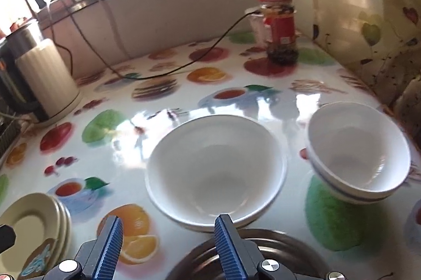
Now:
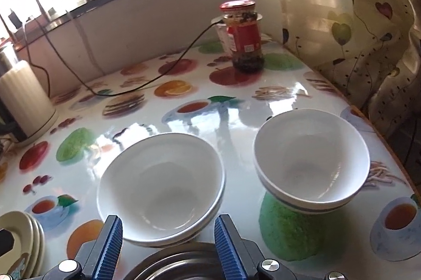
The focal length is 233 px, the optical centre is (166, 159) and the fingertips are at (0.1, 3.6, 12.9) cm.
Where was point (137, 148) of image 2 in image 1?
[185, 129]
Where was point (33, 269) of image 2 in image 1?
[58, 256]
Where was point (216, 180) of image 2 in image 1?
[272, 165]
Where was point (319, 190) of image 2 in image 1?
[362, 181]
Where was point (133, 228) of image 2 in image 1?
[182, 212]
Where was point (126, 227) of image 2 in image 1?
[174, 211]
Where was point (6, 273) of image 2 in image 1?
[18, 265]
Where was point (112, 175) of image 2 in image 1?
[159, 155]
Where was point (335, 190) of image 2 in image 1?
[378, 182]
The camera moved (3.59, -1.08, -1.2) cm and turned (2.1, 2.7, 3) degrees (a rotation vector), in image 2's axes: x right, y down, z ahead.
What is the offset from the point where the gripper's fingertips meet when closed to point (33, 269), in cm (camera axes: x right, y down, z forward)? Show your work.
Same point in image 1: (58, 256)
Lens distortion: too large to triangulate
Depth by eye ≈ 21.9 cm
Right of the camera ≈ -15.6 cm
Down from the camera ≈ 12.9 cm
From the fingertips = (right, down, depth) - fingertips = (-15.6, 12.9, 21.9) - (0.1, 3.6, 12.9) = (-15.7, 9.3, 9.0) cm
Between the fingers? no
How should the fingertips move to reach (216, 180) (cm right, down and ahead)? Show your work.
Same point in image 1: (272, 165)
Lens distortion: too large to triangulate
Depth by eye ≈ 18.1 cm
Right of the camera = (x - centre x) * depth / focal length = (216 - 166) * 18.1 / 233 = 3.9 cm
Down from the camera = (y - centre y) * depth / focal length = (180 - 159) * 18.1 / 233 = 1.6 cm
From the fingertips = (right, down, depth) - fingertips = (3.9, 1.6, 18.1) - (0.1, 3.6, 12.9) = (3.8, -2.0, 5.2) cm
Between the fingers? no
